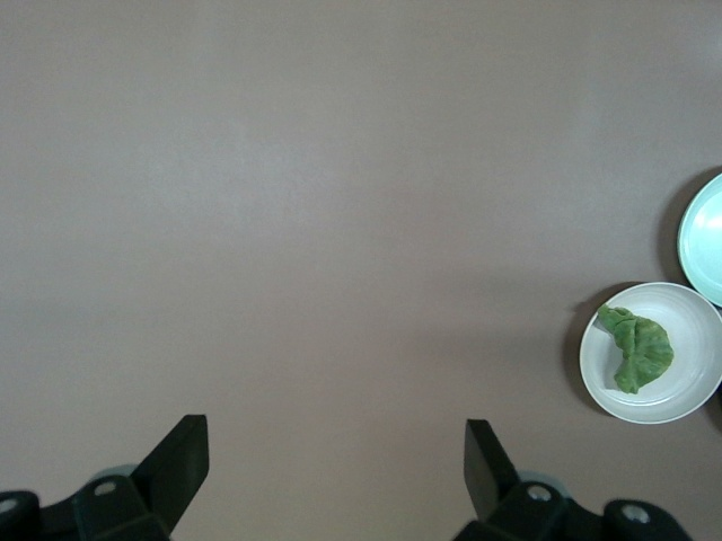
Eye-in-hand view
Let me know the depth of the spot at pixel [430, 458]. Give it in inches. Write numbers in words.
twenty-five inches
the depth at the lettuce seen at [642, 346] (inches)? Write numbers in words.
twenty-three inches
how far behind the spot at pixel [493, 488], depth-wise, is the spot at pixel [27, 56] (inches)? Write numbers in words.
nineteen inches
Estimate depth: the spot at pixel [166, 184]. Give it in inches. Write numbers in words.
twenty-four inches
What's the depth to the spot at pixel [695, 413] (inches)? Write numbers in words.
twenty-four inches
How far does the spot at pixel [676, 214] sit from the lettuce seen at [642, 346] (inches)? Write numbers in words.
seven inches
